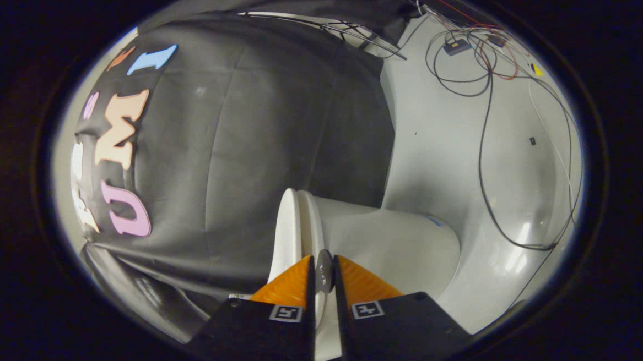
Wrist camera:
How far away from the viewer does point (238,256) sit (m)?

0.569

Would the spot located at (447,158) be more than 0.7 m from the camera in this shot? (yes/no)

no

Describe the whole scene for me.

This is a wide, round fisheye view from just behind a gripper with orange fingers. A white, rounded object with a rim sits in front of it, with dark sheeting carrying colourful letters on the left. On the right is a pale, shiny surface with loose cables running over it.

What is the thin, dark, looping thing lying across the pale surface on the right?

It is a cable.

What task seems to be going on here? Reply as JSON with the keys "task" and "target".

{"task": "using the gripper at or near the rim of an object", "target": "white rounded object"}

